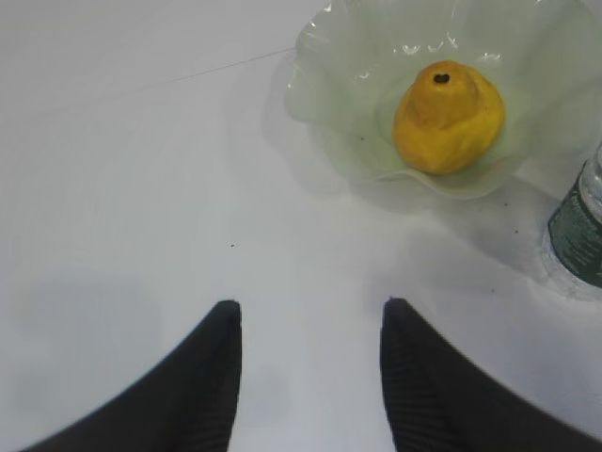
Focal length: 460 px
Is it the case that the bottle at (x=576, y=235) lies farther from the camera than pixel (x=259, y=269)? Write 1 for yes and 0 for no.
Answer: 0
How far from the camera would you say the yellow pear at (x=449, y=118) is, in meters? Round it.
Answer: Roughly 0.29 m.
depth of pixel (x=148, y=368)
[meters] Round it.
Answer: Looks like 0.31 m.
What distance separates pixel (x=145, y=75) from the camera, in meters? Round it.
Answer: Roughly 0.46 m from the viewpoint.
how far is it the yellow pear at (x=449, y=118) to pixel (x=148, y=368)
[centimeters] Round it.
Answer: That's roughly 25 cm.
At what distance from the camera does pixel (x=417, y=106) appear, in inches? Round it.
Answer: The depth is 11 in.
